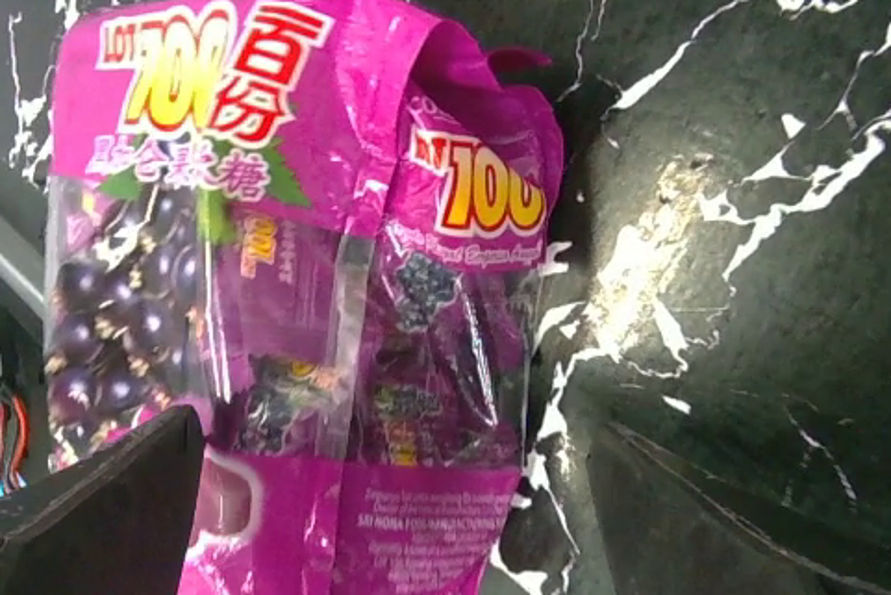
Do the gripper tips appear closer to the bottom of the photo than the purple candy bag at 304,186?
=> Yes.
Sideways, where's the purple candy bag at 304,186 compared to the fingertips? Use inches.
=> 0.7 inches left.
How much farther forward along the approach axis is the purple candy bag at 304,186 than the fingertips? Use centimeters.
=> 4.2 centimeters.
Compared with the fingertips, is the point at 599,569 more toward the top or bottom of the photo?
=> Bottom.
